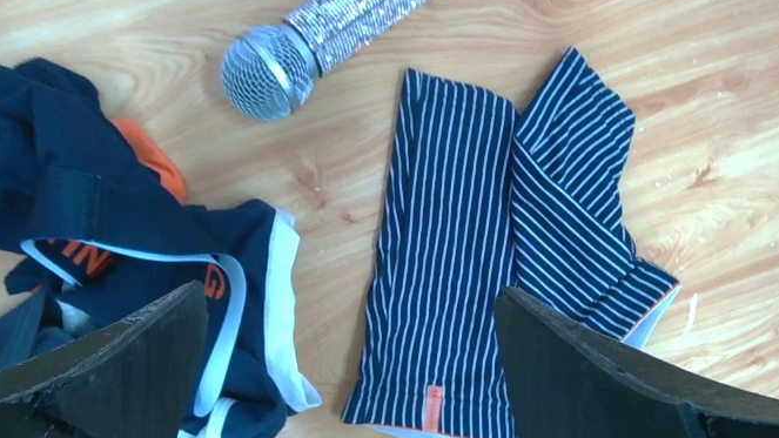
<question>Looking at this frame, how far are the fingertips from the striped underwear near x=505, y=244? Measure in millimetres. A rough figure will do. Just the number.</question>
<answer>203</answer>
